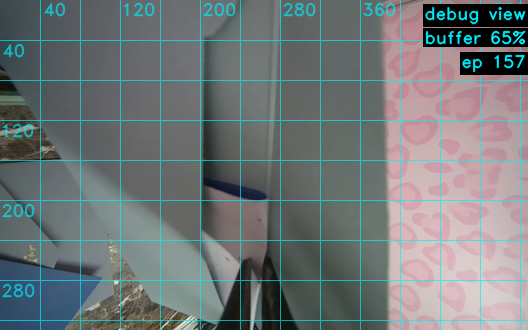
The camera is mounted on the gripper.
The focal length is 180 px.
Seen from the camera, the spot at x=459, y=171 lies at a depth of 431 mm.
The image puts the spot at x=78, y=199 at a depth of 257 mm.
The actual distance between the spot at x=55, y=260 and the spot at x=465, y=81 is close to 801 mm.
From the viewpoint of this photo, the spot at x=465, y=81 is 403 mm away.
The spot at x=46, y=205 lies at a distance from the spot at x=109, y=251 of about 107 mm.
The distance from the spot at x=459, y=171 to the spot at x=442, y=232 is 148 mm.
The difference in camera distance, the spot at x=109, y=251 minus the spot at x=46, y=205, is 62 mm.
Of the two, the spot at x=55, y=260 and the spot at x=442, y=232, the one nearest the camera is the spot at x=55, y=260.
